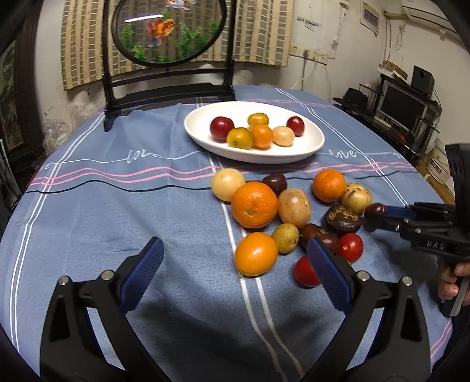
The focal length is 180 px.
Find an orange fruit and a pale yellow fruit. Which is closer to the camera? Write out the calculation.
Orange fruit: pixel (253, 204), depth ≈ 16.0 cm
Pale yellow fruit: pixel (226, 182), depth ≈ 19.2 cm
Compare the depths: 16.0 < 19.2
Answer: orange fruit
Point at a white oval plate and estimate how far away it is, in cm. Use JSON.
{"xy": [198, 121], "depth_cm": 32.9}
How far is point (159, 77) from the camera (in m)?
0.381
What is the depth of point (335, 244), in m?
0.138
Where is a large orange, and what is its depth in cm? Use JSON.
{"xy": [328, 186], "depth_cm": 19.9}
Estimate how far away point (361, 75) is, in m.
1.045
